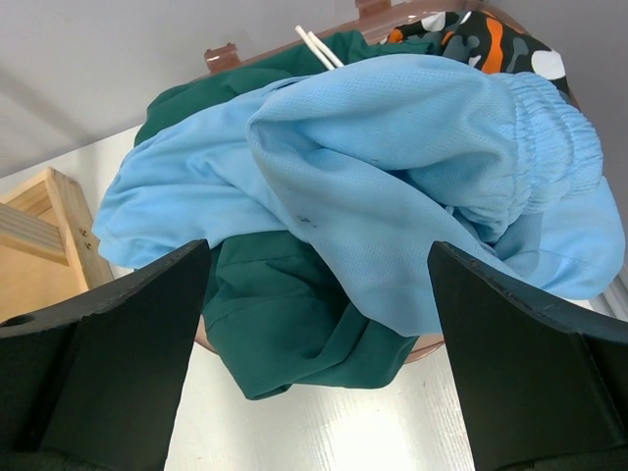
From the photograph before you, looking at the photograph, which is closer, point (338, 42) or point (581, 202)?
point (581, 202)

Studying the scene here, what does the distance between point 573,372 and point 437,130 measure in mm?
134

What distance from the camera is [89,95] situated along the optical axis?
0.490 m

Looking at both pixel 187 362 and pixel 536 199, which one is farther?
pixel 536 199

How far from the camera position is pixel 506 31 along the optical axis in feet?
1.004

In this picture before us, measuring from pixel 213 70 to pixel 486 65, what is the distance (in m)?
0.284

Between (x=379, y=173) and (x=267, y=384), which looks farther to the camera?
(x=267, y=384)

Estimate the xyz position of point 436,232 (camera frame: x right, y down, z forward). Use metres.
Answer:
(0.059, 0.007, 0.193)

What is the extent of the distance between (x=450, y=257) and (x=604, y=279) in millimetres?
209

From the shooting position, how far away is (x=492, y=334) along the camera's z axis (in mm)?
98

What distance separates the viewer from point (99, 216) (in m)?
0.363

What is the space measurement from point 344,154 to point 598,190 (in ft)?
0.689

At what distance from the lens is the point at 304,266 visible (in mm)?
300

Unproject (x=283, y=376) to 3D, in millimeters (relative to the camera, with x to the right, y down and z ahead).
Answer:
(-23, 96, 226)

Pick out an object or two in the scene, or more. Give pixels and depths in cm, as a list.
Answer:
- brown basket (221, 51): 42.5 cm
- green shorts (285, 324): 24.1 cm
- patterned shorts (481, 34): 31.4 cm

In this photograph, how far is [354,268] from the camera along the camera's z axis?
21.2cm

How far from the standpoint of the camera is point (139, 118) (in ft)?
1.788

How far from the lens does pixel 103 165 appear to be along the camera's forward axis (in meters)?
0.567
